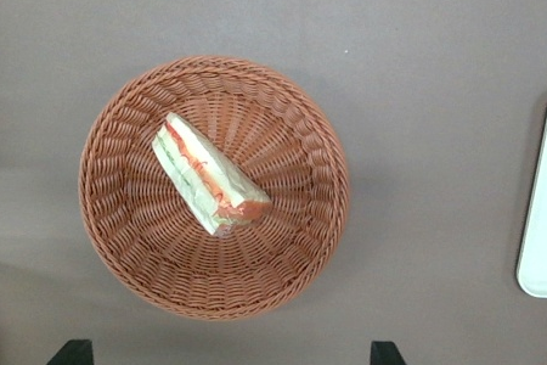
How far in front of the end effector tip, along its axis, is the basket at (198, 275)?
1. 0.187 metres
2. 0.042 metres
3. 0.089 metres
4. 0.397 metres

4

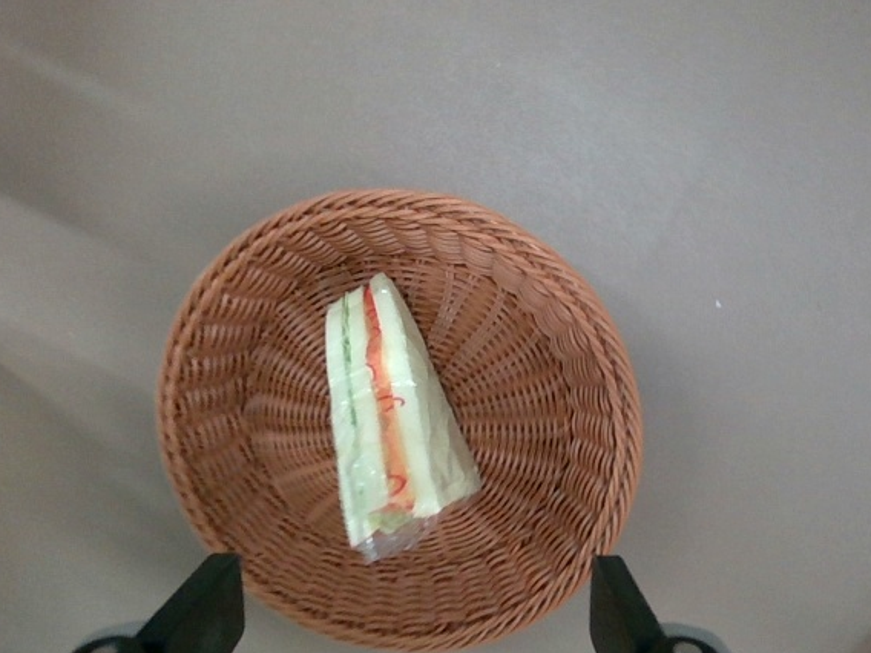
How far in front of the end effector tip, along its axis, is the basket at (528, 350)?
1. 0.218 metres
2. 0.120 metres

1

